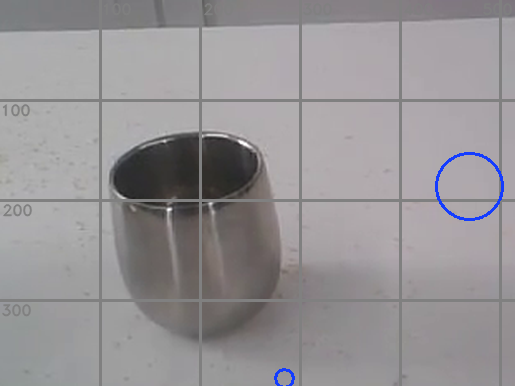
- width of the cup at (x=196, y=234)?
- approximately 7.5cm
